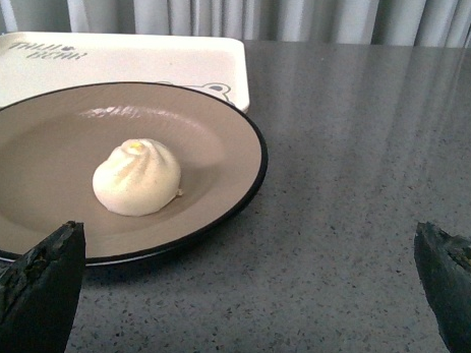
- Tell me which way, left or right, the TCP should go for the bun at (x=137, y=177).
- left
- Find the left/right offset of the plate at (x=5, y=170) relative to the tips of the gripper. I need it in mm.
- left by 155 millimeters
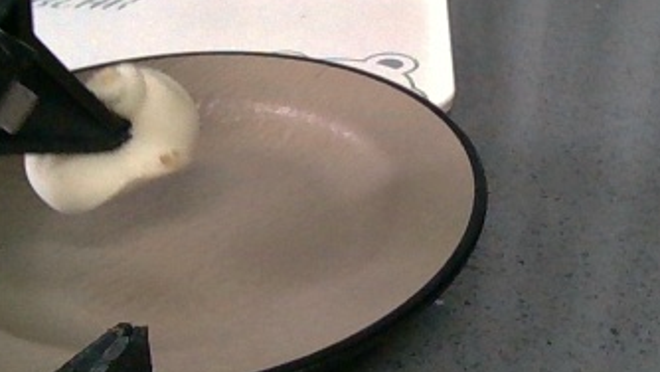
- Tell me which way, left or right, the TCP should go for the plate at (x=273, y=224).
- left
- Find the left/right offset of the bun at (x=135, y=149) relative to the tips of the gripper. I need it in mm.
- left by 98 millimeters
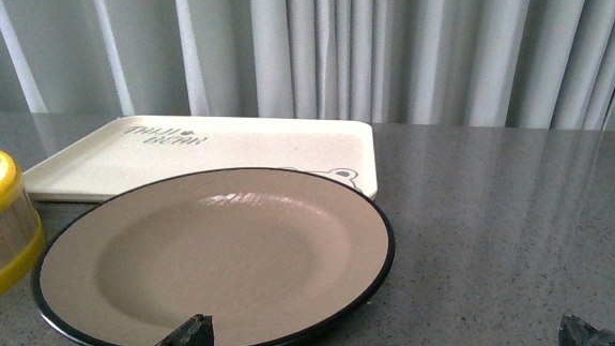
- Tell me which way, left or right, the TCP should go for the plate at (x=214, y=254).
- left
